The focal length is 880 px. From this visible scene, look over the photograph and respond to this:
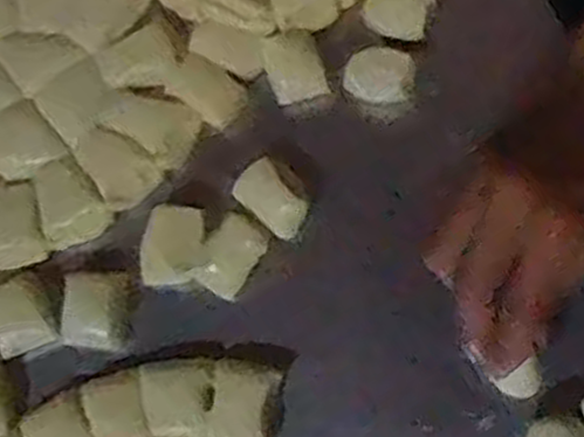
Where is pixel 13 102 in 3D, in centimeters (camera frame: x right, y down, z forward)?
(-15.0, -6.5, 53.1)

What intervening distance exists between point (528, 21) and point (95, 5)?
25.0 centimetres

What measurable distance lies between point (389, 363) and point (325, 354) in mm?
34

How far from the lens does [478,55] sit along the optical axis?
0.506 metres

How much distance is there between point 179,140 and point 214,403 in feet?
0.479

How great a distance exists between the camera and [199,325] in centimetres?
48.8

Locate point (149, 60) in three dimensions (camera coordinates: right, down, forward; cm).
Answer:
(-7.8, -8.9, 52.4)

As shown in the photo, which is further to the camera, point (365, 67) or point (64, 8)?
point (64, 8)

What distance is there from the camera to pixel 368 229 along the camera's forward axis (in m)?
0.489

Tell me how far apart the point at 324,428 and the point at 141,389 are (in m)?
0.095

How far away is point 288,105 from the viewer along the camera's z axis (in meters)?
0.511

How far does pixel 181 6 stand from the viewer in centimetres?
52.7

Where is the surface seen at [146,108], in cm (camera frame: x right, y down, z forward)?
(-7.8, -6.2, 52.0)

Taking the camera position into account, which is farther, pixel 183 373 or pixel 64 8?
pixel 64 8

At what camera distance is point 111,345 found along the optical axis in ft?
1.618

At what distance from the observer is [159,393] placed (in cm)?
47.2

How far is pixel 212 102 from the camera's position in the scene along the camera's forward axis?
1.678 feet

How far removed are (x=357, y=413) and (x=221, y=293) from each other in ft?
0.314

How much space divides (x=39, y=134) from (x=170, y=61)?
3.19 inches

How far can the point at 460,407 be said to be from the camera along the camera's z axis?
45.0 centimetres
